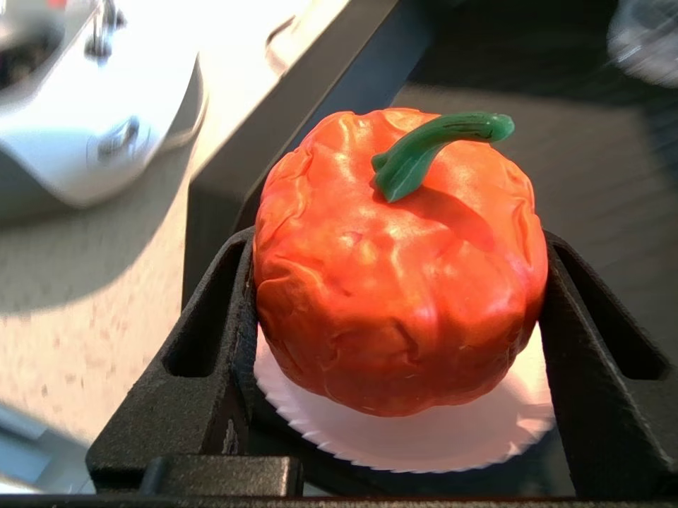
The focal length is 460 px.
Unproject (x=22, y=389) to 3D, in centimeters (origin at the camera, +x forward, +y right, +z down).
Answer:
(16.6, -11.3, 4.8)

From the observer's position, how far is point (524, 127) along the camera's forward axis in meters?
0.23

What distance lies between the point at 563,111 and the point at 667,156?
53mm

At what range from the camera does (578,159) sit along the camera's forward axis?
21.1cm

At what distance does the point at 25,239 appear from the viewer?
201mm

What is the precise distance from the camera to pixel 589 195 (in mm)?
199

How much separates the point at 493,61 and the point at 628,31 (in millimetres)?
73

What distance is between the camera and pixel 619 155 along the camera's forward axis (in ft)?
0.69

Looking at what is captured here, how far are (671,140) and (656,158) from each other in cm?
1.6

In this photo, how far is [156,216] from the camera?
205 mm

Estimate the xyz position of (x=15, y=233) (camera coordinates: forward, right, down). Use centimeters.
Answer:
(20.4, -14.1, -0.9)

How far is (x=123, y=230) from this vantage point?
7.91 inches

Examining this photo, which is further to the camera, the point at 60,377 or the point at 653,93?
the point at 653,93

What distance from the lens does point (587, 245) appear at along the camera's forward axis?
0.18 metres

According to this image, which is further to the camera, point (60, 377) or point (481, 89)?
point (481, 89)

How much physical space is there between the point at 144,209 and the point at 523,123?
18.7cm
